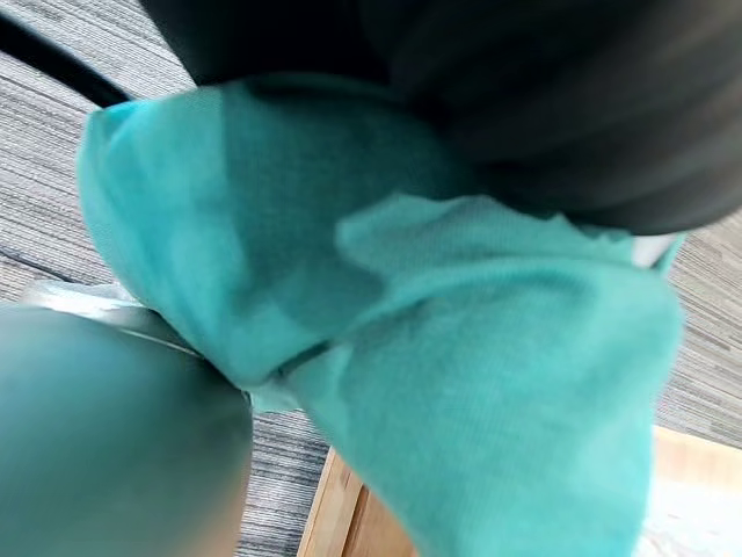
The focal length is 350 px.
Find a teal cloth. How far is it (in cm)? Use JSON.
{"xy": [478, 348], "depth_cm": 6.0}
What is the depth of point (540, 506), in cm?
6.1
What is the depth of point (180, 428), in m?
0.083
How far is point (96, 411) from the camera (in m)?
0.076
